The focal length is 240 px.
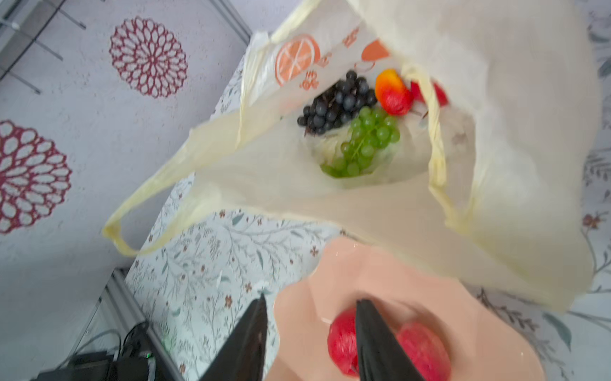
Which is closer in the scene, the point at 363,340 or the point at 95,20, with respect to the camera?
the point at 363,340

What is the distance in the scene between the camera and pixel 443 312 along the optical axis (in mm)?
247

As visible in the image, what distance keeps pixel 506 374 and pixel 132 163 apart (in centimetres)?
77.5

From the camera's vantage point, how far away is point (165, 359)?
1.482 feet

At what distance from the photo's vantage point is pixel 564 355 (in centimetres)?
20.8

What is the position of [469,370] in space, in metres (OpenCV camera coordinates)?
(0.152, 0.155, 0.223)

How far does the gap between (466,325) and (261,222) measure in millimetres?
324

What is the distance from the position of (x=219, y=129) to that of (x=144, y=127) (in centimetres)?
49.4

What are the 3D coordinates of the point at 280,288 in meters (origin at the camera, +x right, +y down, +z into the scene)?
(-0.039, 0.141, 0.377)

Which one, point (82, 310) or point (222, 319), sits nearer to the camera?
point (222, 319)

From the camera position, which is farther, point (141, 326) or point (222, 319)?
point (141, 326)

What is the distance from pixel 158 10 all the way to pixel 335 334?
756mm

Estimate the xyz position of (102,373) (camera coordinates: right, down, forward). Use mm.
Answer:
(-305, 256, 378)

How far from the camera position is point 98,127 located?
556 millimetres

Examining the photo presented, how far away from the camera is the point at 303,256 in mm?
374

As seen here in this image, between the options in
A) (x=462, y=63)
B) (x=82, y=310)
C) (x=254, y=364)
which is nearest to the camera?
(x=254, y=364)

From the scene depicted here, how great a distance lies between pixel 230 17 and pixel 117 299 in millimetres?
771

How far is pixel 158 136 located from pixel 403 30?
697 mm

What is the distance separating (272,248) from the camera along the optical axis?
0.411 meters

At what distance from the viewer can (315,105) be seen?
385 millimetres

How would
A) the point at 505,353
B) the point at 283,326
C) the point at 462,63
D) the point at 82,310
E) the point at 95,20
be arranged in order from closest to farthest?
the point at 462,63, the point at 505,353, the point at 283,326, the point at 95,20, the point at 82,310

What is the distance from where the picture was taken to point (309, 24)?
207 millimetres

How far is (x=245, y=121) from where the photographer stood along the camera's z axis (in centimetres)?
26.7
